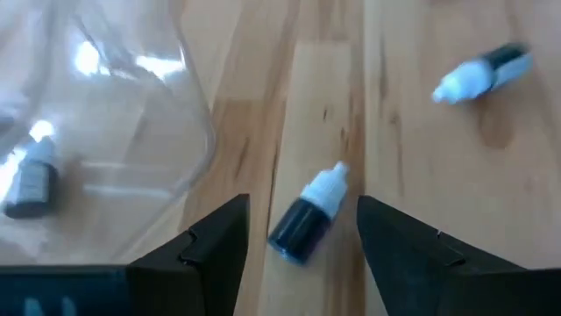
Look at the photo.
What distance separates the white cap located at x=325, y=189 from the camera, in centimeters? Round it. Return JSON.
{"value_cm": 12}
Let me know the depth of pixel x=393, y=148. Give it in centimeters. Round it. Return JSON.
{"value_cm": 15}
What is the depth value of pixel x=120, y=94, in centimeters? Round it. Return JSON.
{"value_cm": 18}
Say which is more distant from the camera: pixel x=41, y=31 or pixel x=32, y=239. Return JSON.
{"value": "pixel x=41, y=31"}
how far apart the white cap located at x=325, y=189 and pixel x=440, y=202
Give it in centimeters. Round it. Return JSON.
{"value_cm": 6}
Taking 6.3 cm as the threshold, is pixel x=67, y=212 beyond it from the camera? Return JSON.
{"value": true}
